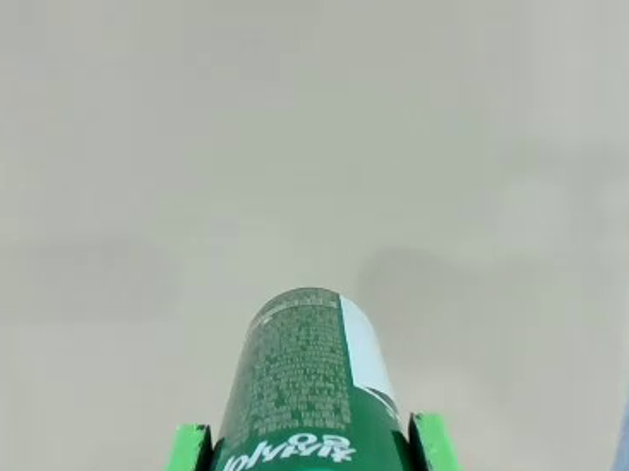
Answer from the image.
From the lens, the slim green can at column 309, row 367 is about 153 mm away.
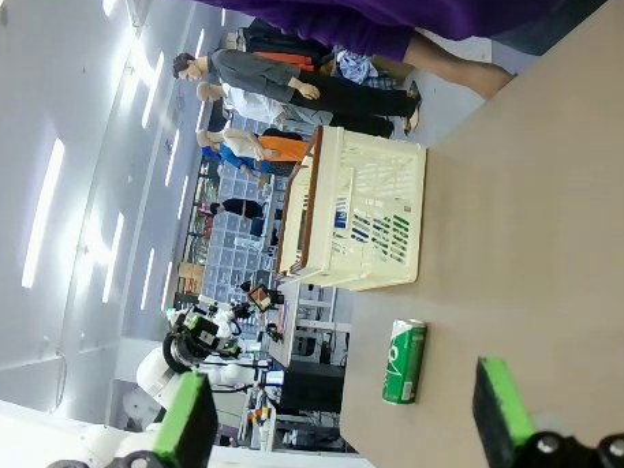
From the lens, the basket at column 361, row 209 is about 830 mm away.
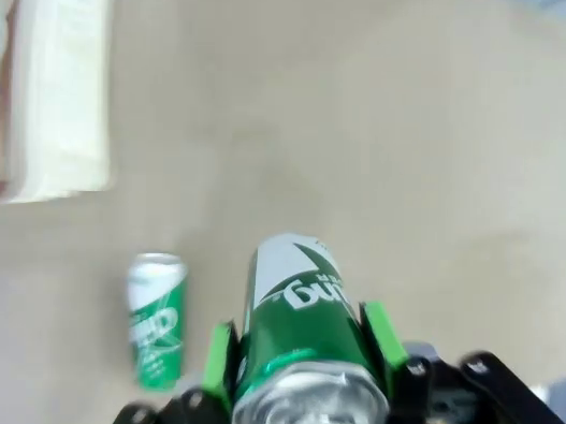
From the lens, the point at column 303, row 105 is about 396 mm away.
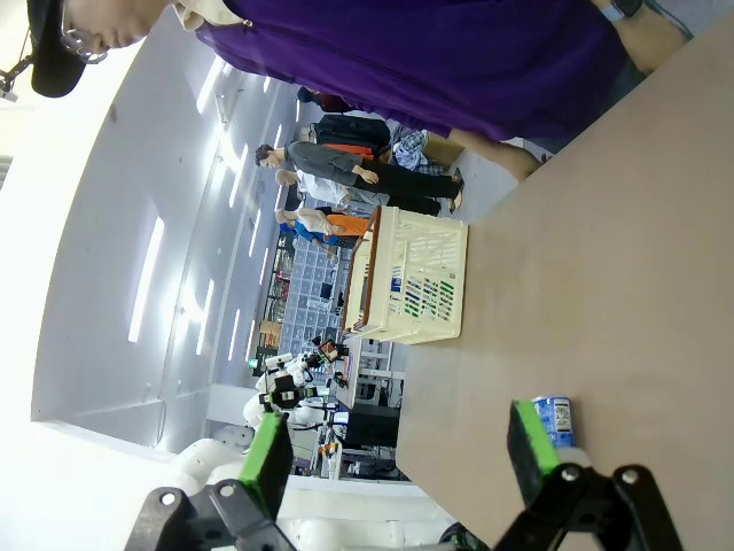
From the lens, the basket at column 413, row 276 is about 830 mm away.
